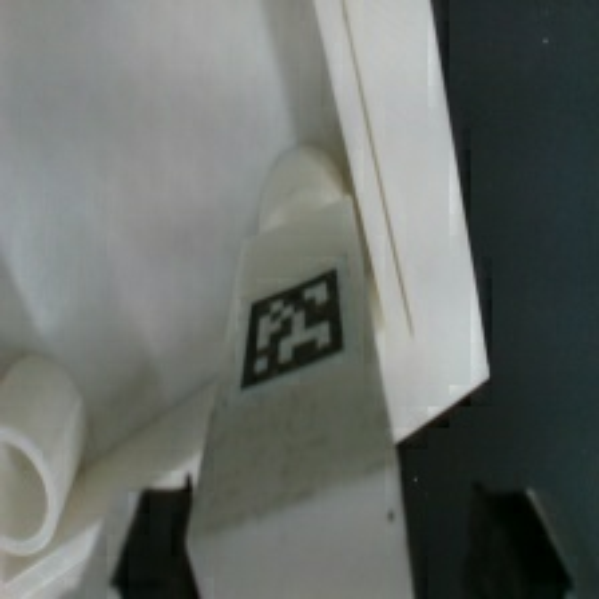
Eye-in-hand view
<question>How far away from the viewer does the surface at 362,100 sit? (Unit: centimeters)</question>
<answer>12.1 cm from the camera.</answer>
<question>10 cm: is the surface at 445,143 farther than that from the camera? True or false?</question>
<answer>True</answer>
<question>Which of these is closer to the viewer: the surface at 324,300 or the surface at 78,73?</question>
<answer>The surface at 324,300 is in front.</answer>
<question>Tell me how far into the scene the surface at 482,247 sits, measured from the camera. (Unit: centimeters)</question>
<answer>16.4 cm.</answer>
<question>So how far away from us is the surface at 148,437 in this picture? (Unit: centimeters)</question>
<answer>Depth: 17.3 cm.</answer>
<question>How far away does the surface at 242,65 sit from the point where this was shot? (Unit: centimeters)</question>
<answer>Around 14.1 cm.</answer>
